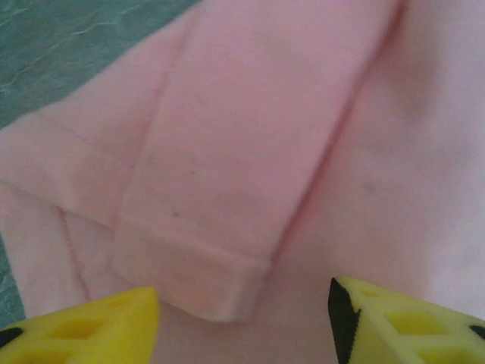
Across and up/down, how far is the pink cloth at (289, 143) from where the TCP is pointing, in centimetres? Tell me briefly. -> 1.7 cm to the right and 3.7 cm up.
how far ahead along the gripper direction is the pink cloth at (289, 143)
Answer in centimetres. Tell me briefly. -> Around 3.7 cm to go.
